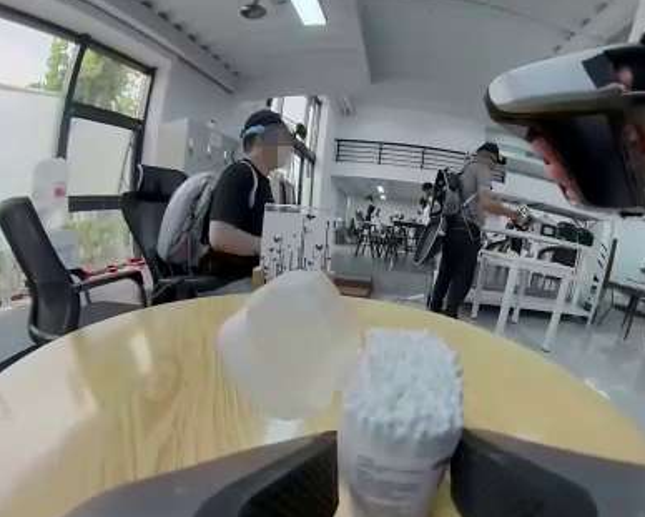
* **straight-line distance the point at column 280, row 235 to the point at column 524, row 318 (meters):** 3.22
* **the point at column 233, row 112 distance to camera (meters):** 3.61
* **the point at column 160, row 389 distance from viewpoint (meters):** 0.17
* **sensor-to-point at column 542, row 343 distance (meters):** 1.66
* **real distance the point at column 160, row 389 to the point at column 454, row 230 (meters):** 2.14
